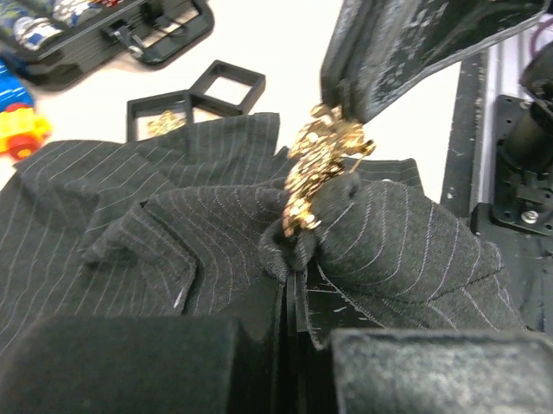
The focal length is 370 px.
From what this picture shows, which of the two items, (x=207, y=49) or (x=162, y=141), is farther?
(x=207, y=49)

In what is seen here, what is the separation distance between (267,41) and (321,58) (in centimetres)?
7.9

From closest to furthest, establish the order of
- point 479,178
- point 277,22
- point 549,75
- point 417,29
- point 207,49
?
1. point 417,29
2. point 549,75
3. point 479,178
4. point 207,49
5. point 277,22

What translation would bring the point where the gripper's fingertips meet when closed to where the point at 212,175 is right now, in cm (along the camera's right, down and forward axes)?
(-6.8, -4.9, 21.1)

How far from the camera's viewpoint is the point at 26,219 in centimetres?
28.3

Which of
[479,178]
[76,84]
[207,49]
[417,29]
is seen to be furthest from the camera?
[207,49]

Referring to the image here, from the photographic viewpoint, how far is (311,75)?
479 mm

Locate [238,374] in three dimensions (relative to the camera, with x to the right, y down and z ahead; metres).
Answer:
(-0.004, 0.015, 0.034)

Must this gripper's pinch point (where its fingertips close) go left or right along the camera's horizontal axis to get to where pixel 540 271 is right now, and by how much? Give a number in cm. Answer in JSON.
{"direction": "right", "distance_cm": 23.8}

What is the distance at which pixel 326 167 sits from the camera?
102 mm

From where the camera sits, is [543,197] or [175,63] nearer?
[543,197]

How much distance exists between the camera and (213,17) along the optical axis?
511 millimetres

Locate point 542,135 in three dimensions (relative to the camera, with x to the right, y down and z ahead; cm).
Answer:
(25.7, -6.9, 34.7)

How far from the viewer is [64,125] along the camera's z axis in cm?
41.7

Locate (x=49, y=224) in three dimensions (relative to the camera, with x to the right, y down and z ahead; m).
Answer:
(-0.170, 0.013, 0.286)

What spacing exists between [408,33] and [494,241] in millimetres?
330

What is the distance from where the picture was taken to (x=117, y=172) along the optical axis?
309 millimetres

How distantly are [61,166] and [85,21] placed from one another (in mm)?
231

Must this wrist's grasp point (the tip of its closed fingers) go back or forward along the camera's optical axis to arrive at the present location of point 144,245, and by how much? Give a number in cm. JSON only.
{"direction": "forward", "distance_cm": 9.2}

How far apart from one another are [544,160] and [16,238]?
1.558 feet

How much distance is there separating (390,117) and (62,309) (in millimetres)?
379

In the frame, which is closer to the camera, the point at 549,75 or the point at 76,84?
the point at 549,75

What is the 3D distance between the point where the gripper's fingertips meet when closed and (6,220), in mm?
244

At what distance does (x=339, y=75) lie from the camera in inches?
3.59

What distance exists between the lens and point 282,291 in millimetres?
98

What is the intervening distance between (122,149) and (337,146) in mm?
268

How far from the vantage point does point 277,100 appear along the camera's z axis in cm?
45.1
